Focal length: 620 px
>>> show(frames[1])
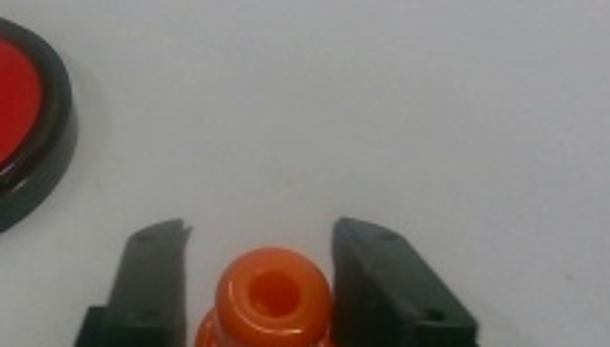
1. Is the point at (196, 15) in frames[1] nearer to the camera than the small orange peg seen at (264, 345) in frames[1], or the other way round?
The small orange peg seen at (264, 345) in frames[1] sits closer.
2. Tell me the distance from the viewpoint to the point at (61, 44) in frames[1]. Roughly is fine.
Somewhere near 17 centimetres.
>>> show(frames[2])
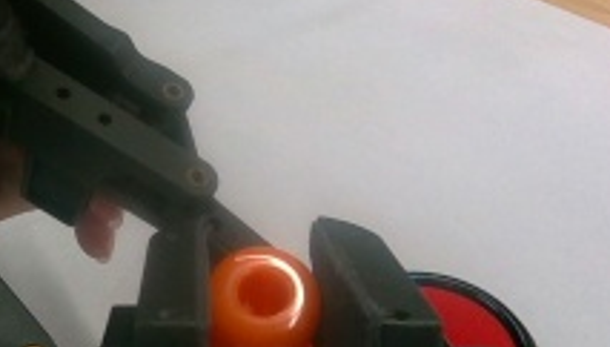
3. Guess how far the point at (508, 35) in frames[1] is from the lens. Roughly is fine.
Somewhere near 19 centimetres.
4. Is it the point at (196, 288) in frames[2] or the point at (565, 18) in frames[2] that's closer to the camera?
The point at (196, 288) in frames[2] is closer.
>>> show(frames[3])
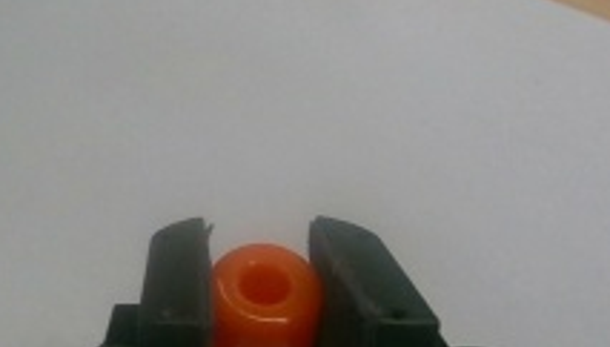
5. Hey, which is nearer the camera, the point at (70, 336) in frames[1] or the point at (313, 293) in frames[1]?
That's the point at (313, 293) in frames[1].
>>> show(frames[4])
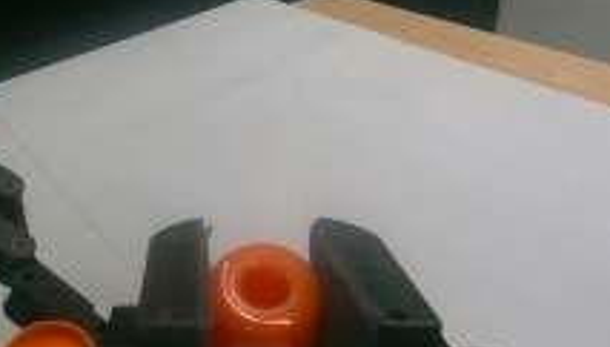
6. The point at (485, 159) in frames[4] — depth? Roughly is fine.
Close to 37 centimetres.
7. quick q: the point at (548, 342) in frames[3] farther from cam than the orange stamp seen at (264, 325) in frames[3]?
yes
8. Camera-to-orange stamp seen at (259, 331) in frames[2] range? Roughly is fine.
Around 9 centimetres.
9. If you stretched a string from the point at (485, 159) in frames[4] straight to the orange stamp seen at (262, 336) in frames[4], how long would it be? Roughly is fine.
roughly 31 centimetres
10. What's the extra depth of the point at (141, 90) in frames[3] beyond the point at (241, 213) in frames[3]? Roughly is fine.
Roughly 5 centimetres farther from the camera.
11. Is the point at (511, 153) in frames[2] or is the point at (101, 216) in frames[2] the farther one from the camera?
I'd go with the point at (511, 153) in frames[2].
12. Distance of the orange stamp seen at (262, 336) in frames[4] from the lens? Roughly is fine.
Its depth is about 9 centimetres.
